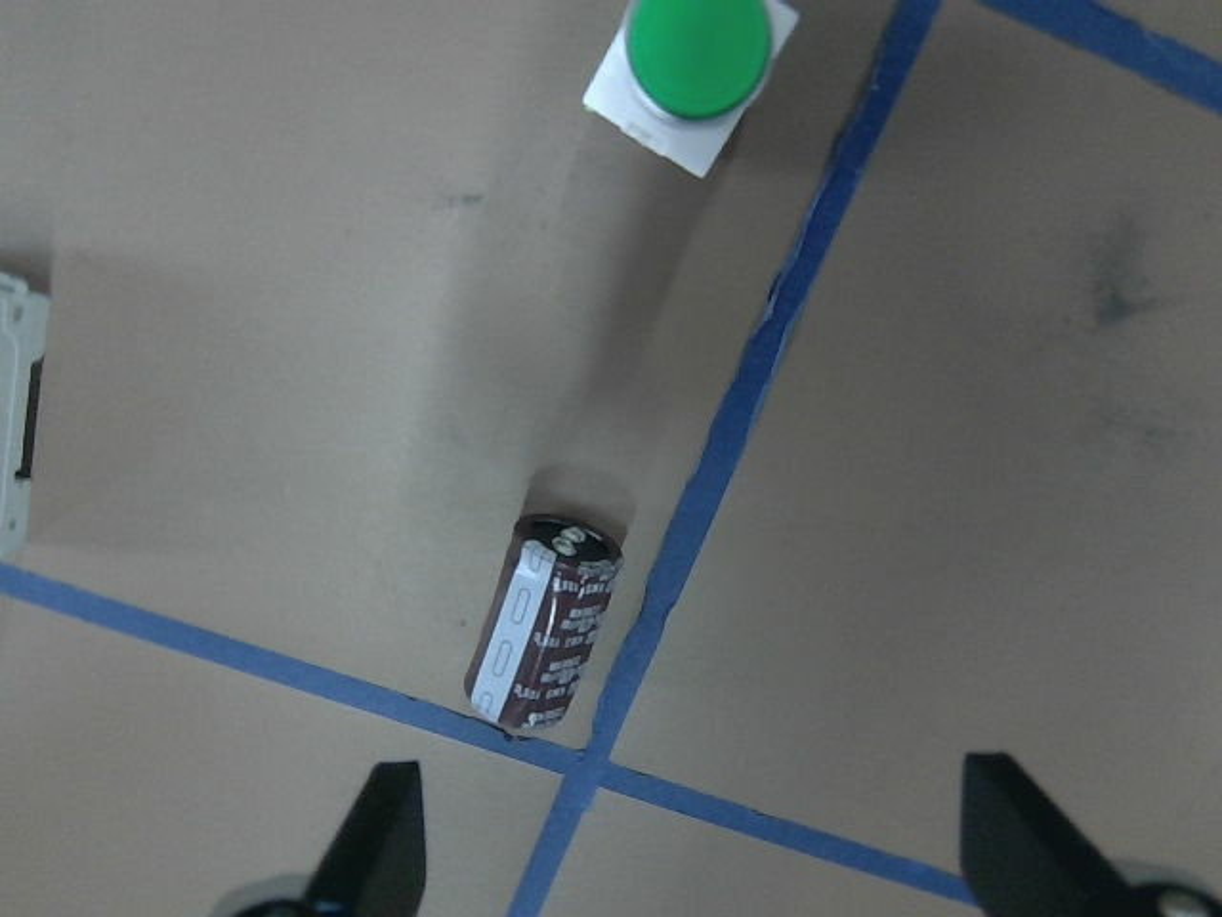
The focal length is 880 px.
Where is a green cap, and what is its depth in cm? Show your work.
Location: (697, 52)
Edge pixels: (629, 60), (768, 60)
Span in the image = 768 - 629 = 139 px
Real span ≈ 2.4 cm
Depth = focal length * real span / span in the image = 880 * 2.4 / 139 = 15.2 cm
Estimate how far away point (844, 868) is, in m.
0.282
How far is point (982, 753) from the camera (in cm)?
26.8
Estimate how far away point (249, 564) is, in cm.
25.3
